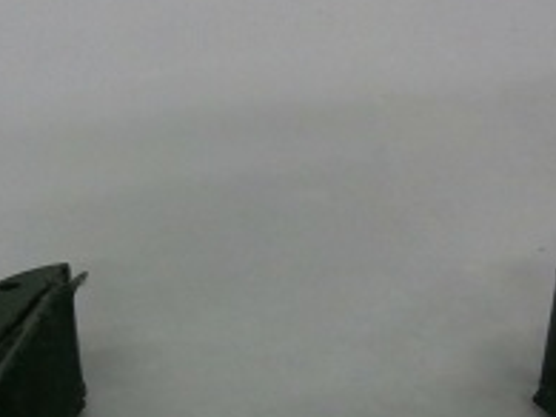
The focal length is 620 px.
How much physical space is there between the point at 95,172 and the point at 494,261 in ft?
0.262

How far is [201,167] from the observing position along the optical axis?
4.99 inches

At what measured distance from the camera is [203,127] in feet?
0.435

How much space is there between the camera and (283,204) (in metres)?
0.122

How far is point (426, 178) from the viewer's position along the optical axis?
126 mm

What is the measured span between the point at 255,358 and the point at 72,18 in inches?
3.78

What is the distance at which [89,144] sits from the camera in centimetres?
13.0

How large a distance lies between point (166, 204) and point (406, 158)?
0.049m

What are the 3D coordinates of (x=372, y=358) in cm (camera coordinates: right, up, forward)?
(1.6, -2.6, 10.5)

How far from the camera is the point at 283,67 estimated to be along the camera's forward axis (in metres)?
0.142

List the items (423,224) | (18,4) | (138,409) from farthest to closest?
(18,4) > (423,224) > (138,409)

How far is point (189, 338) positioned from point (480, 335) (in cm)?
5.1

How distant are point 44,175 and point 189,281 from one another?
39mm

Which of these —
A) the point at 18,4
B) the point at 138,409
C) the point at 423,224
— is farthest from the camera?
the point at 18,4

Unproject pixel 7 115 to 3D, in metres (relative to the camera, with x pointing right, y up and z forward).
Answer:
(-0.059, 0.020, 0.134)

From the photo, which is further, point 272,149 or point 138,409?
point 272,149

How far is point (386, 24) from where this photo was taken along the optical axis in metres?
0.150

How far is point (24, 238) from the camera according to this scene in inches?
4.61

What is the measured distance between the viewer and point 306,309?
0.110 meters

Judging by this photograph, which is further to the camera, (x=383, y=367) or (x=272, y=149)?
(x=272, y=149)

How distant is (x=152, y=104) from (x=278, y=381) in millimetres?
67

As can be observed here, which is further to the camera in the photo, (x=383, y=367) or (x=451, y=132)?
(x=451, y=132)

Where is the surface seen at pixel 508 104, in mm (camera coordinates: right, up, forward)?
(50, 22, 137)
